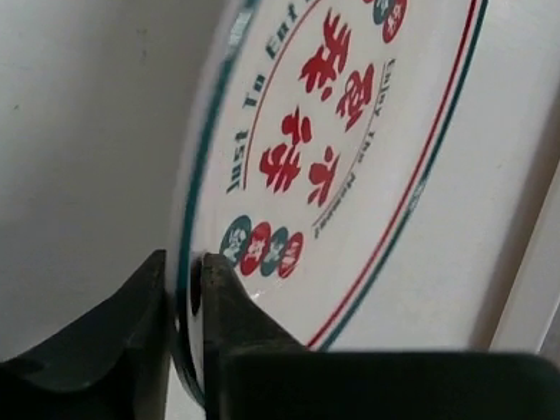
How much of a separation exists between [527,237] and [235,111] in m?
0.30

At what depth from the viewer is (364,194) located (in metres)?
0.25

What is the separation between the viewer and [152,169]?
0.17 m

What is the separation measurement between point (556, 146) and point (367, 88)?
212 millimetres

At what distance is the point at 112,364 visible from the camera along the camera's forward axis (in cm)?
7.3

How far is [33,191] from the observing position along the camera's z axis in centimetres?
14.9

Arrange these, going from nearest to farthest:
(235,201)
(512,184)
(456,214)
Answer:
(235,201), (456,214), (512,184)

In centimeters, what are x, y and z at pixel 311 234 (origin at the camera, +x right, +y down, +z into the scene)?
(1.2, 1.0, 22.9)

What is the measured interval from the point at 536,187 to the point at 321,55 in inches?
9.72

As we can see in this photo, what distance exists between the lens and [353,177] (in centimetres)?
24.0

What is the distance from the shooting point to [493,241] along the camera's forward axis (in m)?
0.38

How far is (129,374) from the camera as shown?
0.268 feet

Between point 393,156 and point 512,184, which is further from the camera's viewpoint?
point 512,184

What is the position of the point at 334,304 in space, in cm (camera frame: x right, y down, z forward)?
(2.5, 4.5, 27.2)

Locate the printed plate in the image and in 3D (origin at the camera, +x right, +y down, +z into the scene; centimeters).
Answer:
[364, 96], at (3.2, -4.4, 22.2)

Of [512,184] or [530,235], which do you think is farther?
[530,235]

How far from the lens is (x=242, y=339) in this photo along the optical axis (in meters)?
0.09

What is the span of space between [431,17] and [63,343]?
21.0 centimetres
